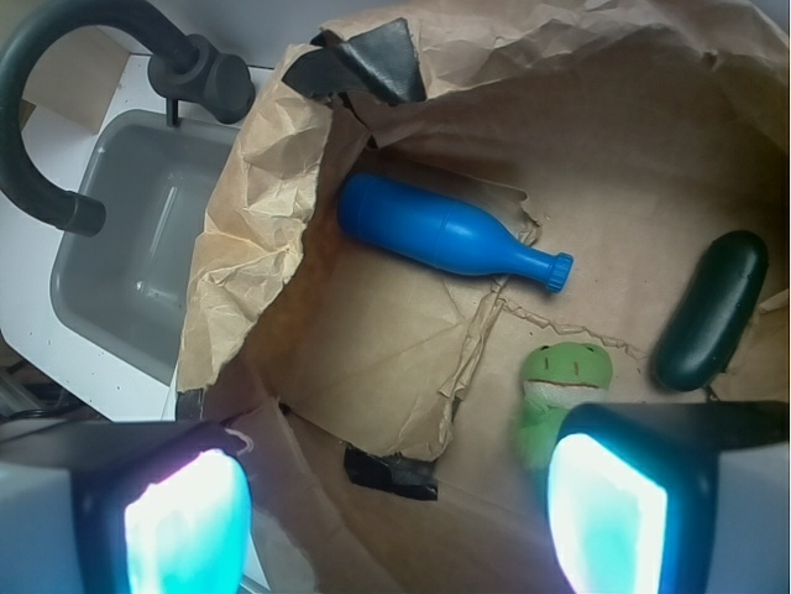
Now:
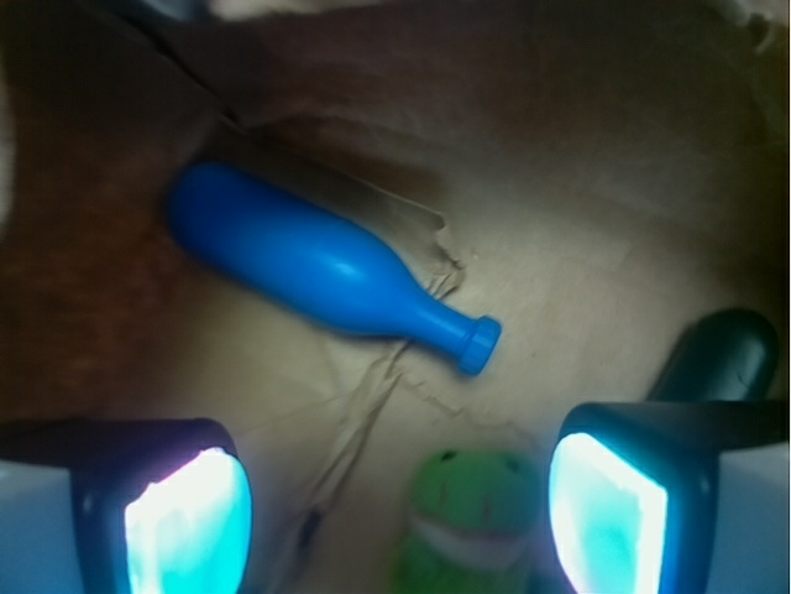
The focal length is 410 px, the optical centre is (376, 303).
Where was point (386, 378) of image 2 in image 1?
[494, 305]
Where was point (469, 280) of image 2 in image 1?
[544, 234]
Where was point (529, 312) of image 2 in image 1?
[590, 251]
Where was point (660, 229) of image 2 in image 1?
[678, 183]
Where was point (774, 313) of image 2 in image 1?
[768, 233]
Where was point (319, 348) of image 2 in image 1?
[443, 292]
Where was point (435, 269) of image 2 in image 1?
[521, 228]
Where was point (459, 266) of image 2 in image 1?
[537, 224]
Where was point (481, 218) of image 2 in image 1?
[549, 190]
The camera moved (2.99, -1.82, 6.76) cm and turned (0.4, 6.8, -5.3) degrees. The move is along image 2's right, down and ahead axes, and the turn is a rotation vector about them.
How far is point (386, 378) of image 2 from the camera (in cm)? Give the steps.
Same point in image 1: (494, 305)
Lens distortion: small
Corrected for the turn = (494, 305) rotated by (-0.4, -6.8, 5.3) degrees = (442, 316)
Disparity in y = 316 - 378 = -62 px
Pixels from centre = 316 - 303 = 13 px
Depth = (focal length × move down - pixels from centre × move ahead) / disparity = (410 × (-1.82) - 13 × 6.76) / (-62) = (-746.2 - 87.88) / (-62) = -834.08 / (-62) = 13.5 cm
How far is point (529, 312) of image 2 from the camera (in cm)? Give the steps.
Same point in image 1: (590, 251)
Lens distortion: small
Corrected for the turn = (590, 251) rotated by (-0.4, -6.8, 5.3) degrees = (535, 273)
Disparity in y = 273 - 312 = -39 px
Pixels from centre = 273 - 303 = -30 px
Depth = (focal length × move down - pixels from centre × move ahead) / disparity = (410 × (-1.82) - (-30) × 6.76) / (-39) = (-746.2 - (-202.8)) / (-39) = -543.4 / (-39) = 13.9 cm
